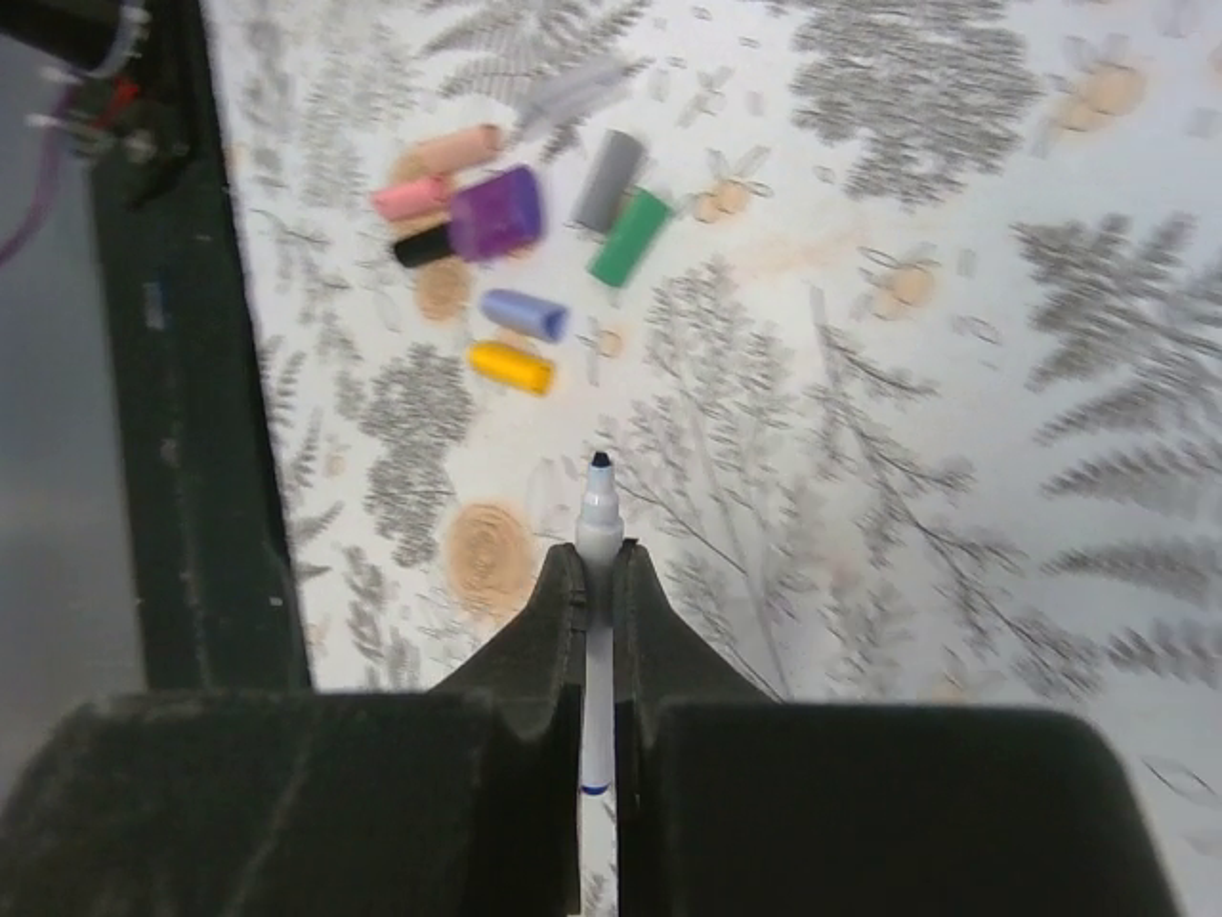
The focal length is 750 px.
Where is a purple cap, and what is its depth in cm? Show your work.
Location: (499, 211)
Opposite edges: (449, 235), (539, 199)
Apparent span = sqrt((539 - 449)**2 + (235 - 199)**2) = 97 px
Real span ~ 3.4 cm
Depth = focal length * real span / apparent span = 750 * 3.4 / 97 = 26.3 cm
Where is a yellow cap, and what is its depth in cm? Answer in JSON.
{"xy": [493, 358], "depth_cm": 25.8}
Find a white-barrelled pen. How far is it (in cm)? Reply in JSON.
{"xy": [600, 526], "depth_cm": 13.3}
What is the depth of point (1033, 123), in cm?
18.1
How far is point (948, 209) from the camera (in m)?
0.191
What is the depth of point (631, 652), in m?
0.092
